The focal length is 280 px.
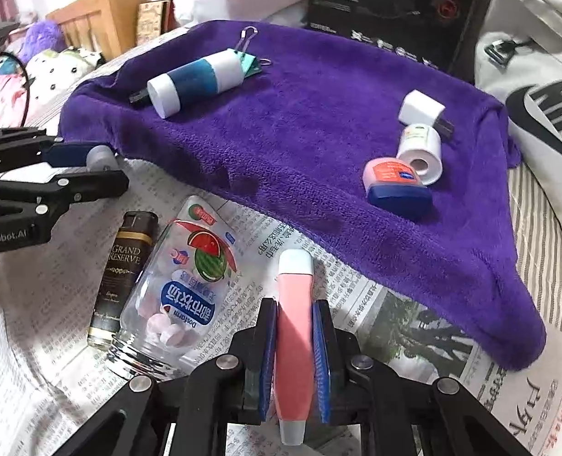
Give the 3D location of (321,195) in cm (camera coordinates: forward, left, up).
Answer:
(11.5, -1.7, 1.3)

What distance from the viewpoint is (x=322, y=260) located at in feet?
0.46

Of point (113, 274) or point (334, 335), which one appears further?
point (113, 274)

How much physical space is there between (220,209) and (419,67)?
22.0cm

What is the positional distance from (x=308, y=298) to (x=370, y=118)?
15.5 centimetres

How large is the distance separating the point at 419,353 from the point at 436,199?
0.312 feet

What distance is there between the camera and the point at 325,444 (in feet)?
0.30

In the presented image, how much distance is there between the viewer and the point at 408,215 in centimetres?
14.0

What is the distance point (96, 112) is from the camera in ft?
0.56

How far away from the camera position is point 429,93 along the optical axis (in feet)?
0.69

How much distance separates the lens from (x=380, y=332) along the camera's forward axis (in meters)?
0.12

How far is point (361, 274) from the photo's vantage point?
135mm

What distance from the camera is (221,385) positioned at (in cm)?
6.8

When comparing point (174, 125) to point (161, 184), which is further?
point (161, 184)

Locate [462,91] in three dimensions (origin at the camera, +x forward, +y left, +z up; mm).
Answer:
(194, -161, 125)

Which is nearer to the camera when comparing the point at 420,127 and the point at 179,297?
the point at 179,297

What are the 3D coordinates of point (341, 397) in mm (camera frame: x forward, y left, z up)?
(67, -16, -47)

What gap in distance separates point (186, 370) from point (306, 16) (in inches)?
16.88

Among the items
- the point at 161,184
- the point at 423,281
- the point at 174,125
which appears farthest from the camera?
the point at 161,184

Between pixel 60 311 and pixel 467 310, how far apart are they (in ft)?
0.69

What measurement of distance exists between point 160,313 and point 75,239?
0.10 metres

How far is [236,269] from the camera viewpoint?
0.14 meters

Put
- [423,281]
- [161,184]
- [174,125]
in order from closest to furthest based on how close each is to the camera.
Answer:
1. [423,281]
2. [174,125]
3. [161,184]
